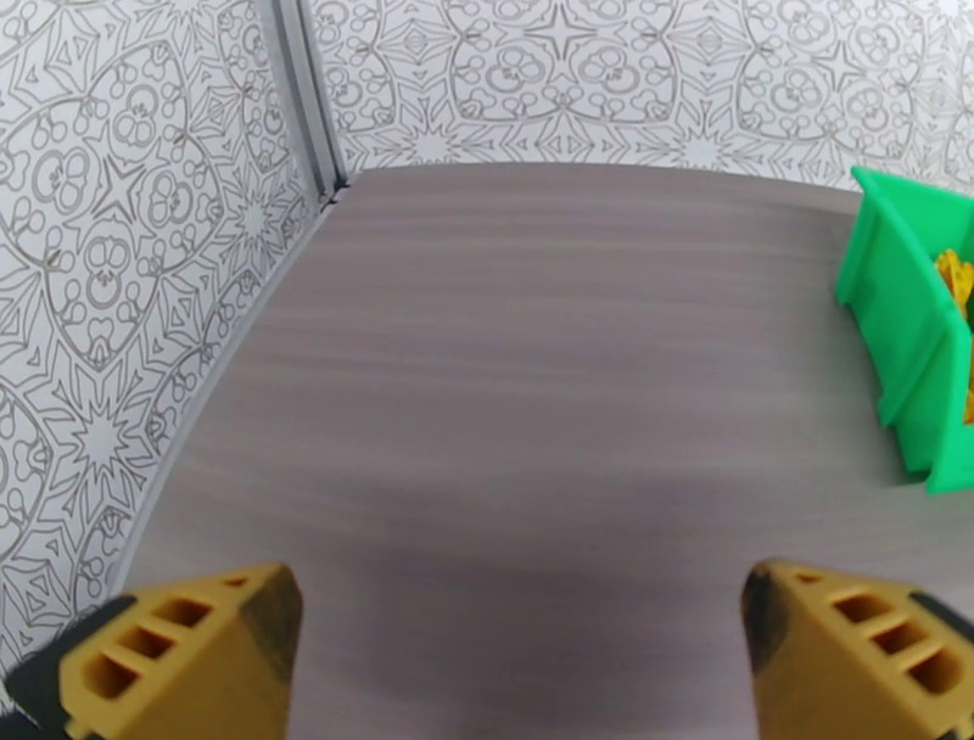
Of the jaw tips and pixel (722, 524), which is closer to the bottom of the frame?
The jaw tips

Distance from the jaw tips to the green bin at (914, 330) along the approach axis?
About 101 mm

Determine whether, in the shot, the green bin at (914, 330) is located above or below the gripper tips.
Above

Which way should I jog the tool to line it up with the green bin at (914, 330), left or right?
Right

